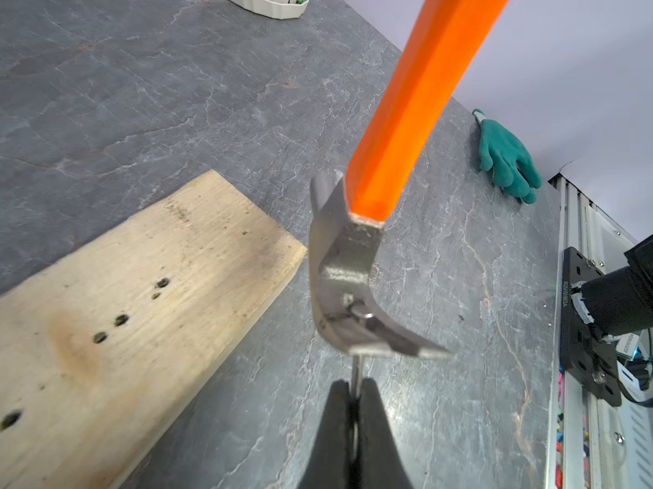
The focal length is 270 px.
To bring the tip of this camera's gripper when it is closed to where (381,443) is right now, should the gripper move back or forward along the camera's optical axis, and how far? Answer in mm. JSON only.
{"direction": "back", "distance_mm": 30}

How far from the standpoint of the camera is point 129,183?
0.660 feet

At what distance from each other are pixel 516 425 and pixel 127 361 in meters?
0.27

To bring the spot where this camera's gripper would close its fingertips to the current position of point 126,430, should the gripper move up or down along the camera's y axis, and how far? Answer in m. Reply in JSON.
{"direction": "down", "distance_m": 0.017}

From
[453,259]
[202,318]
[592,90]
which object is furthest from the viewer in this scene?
[592,90]

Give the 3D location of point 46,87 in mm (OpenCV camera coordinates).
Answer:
(-203, -108, 214)

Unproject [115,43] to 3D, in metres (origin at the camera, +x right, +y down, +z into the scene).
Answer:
(-0.188, -0.169, 0.258)

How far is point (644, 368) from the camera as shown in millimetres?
313

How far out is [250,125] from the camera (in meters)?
0.27

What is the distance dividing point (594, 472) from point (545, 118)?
510mm

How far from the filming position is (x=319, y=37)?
1.344 feet

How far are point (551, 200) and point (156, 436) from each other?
57.4 centimetres

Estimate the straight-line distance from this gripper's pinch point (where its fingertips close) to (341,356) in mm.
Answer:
100

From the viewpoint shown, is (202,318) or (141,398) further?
(202,318)

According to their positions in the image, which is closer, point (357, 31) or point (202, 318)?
point (202, 318)

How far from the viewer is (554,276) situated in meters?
0.34

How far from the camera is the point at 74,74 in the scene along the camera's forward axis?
0.23 m

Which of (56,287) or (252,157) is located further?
(252,157)

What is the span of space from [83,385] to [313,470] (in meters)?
0.10

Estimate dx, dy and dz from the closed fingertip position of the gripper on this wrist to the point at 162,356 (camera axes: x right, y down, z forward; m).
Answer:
(-0.078, -0.003, 0.031)

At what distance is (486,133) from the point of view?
0.42 meters

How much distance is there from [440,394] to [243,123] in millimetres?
279

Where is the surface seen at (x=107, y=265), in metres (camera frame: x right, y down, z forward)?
(-0.102, 0.009, 0.136)

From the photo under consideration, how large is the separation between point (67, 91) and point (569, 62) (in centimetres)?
65.0

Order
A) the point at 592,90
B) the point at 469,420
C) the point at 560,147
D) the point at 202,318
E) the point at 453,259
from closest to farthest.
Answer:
the point at 202,318 < the point at 469,420 < the point at 453,259 < the point at 592,90 < the point at 560,147

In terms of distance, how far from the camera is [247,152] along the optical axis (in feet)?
0.83

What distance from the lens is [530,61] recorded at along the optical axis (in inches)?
17.50
